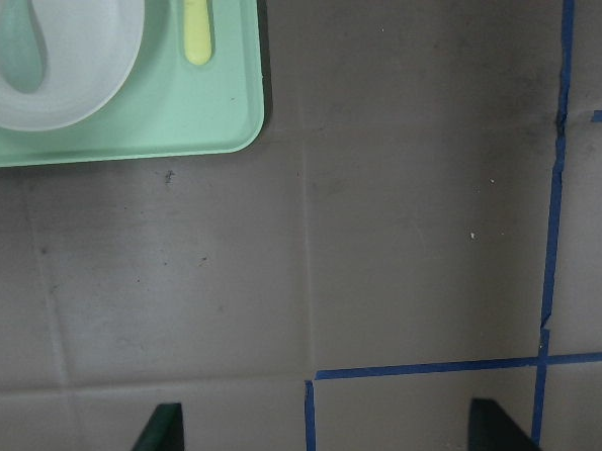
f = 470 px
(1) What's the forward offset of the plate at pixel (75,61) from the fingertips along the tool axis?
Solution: 25.1 centimetres.
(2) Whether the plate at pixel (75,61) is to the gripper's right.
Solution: Nope.
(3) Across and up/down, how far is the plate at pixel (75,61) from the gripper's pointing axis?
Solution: 19.3 centimetres left, 18.6 centimetres up.
